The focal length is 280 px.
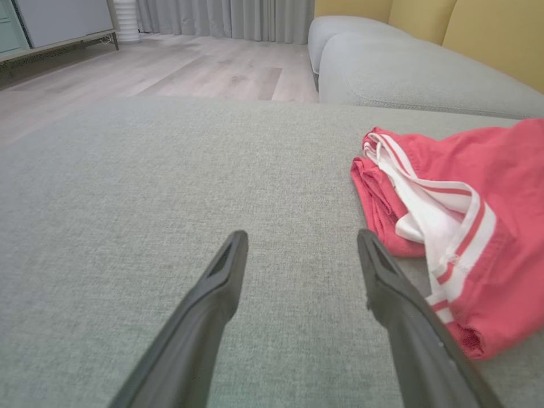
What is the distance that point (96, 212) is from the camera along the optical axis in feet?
0.655

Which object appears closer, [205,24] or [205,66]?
[205,66]

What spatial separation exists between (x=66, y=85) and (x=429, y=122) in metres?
1.999

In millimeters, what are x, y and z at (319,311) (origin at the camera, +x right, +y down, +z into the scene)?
(24, 55, 138)

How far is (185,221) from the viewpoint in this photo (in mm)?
189

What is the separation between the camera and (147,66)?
6.829 ft

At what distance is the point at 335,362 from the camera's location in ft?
0.395

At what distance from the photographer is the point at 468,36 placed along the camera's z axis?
1.114 m

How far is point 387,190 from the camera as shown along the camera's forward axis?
0.583ft

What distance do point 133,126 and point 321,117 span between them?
21.1cm

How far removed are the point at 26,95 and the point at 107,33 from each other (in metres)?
1.171

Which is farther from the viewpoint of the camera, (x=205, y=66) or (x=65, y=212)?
(x=205, y=66)

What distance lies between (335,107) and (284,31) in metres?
3.321

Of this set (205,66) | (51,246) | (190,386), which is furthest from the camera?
(205,66)

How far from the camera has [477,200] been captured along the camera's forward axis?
138 mm

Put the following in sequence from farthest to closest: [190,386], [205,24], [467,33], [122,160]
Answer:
[205,24] → [467,33] → [122,160] → [190,386]

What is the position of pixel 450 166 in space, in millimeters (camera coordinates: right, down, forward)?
(122, -26, 179)

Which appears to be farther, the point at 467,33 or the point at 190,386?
the point at 467,33

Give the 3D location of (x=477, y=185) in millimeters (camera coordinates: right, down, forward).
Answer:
(133, -12, 166)

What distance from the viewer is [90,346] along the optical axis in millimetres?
131

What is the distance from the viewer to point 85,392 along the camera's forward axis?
0.118 m

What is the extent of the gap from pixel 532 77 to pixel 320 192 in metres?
0.993

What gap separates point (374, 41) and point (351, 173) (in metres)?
1.052
